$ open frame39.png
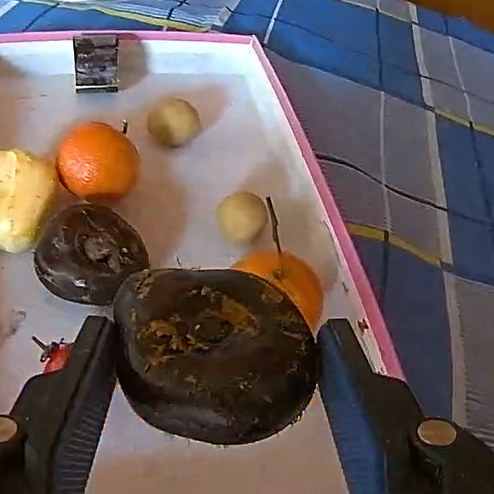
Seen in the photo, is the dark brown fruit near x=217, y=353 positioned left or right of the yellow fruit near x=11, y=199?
right

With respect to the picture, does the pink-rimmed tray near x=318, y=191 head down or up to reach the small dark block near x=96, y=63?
up

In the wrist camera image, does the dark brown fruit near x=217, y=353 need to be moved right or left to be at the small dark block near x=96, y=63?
left

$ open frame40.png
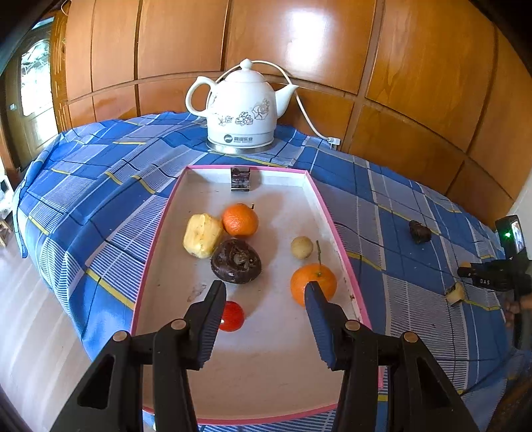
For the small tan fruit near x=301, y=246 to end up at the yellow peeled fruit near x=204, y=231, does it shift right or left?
left

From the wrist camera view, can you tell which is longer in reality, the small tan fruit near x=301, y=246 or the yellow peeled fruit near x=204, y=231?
the yellow peeled fruit

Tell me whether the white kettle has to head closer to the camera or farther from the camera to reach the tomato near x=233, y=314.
closer

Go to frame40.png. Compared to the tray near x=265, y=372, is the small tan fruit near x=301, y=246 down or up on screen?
up

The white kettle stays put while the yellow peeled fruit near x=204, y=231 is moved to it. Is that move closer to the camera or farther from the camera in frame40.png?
farther

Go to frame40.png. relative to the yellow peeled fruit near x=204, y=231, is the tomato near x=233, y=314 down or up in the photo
down

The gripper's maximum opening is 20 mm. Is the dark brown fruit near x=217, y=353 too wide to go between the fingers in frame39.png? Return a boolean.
true

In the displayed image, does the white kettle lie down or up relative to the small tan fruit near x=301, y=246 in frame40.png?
up

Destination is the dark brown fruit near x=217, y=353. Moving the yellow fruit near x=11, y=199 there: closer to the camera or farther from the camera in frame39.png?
closer

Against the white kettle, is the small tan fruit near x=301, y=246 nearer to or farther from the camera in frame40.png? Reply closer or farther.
closer

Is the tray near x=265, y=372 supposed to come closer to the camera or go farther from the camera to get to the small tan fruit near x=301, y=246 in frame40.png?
farther

